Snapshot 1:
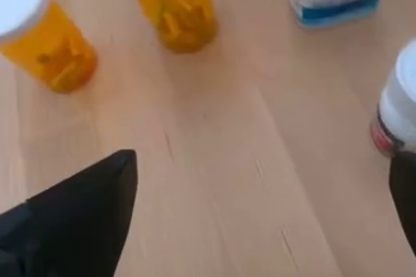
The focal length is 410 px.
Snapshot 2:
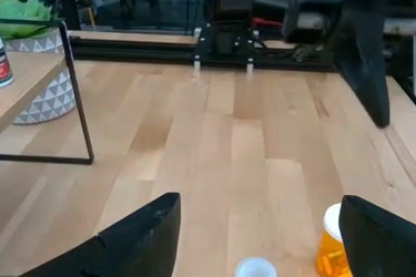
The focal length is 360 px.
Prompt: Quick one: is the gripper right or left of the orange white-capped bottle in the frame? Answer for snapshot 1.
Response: Right.

